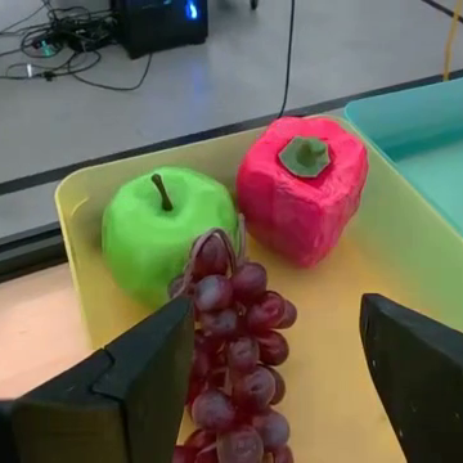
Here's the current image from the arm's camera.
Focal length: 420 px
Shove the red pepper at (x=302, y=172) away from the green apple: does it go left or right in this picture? right
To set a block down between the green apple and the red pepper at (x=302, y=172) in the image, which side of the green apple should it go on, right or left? right
